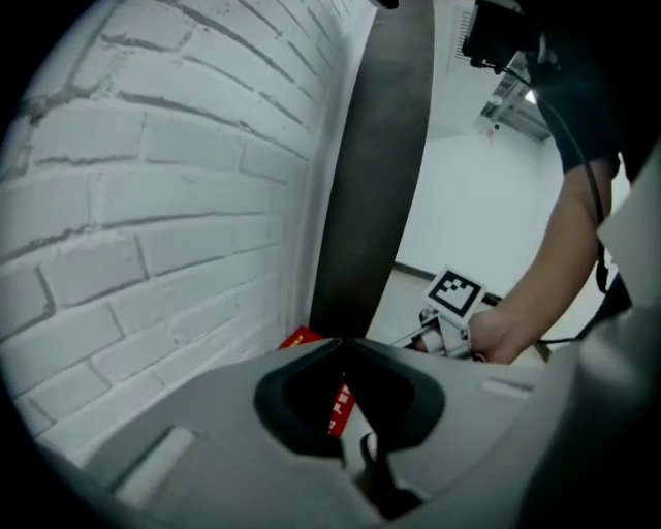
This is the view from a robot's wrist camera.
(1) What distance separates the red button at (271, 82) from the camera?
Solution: No red button in view, so I can't say.
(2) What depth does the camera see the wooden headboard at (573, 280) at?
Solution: I can't answer that: there isn't a wooden headboard in the photo.
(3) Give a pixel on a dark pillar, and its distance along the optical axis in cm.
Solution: (378, 156), 31 cm
